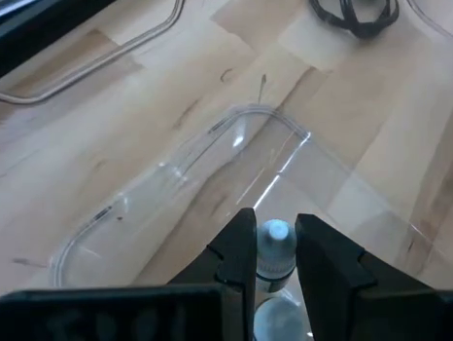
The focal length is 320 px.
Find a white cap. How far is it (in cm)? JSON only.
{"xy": [277, 242], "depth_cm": 9.5}
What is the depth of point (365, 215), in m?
0.161
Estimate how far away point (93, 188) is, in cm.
15.1
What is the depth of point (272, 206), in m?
0.157
